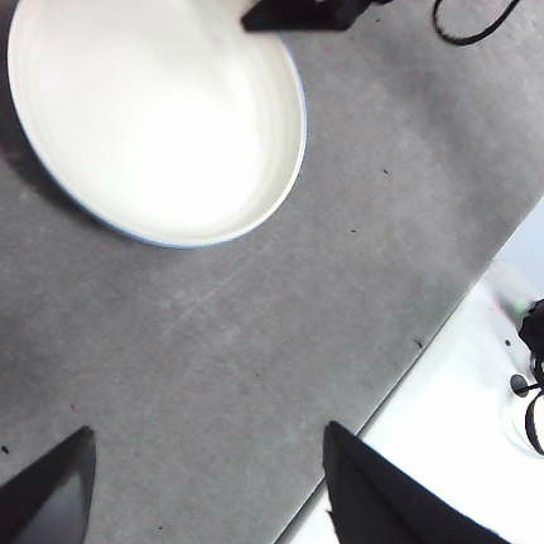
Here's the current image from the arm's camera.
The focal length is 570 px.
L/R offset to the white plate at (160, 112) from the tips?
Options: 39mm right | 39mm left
39mm left
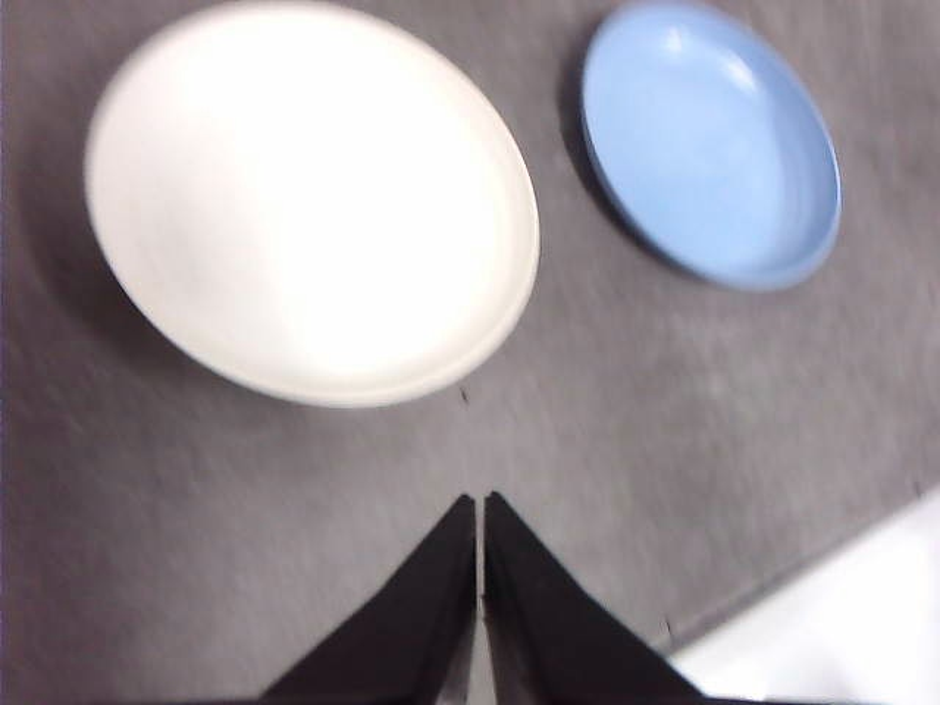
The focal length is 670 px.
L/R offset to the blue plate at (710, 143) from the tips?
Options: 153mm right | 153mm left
153mm right
